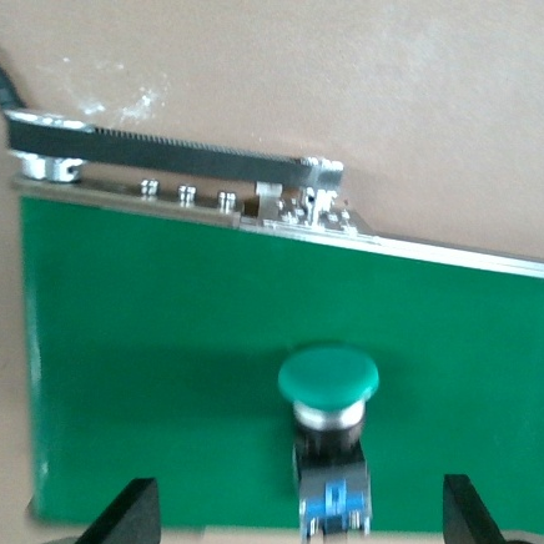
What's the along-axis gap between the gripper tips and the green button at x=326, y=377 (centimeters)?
approximately 3.7 centimeters
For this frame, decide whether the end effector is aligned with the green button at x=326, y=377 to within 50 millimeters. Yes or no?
yes
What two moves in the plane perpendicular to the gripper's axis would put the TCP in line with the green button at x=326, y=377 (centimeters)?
right 0.7 centimeters and up 2.9 centimeters
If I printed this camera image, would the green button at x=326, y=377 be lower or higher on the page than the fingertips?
higher
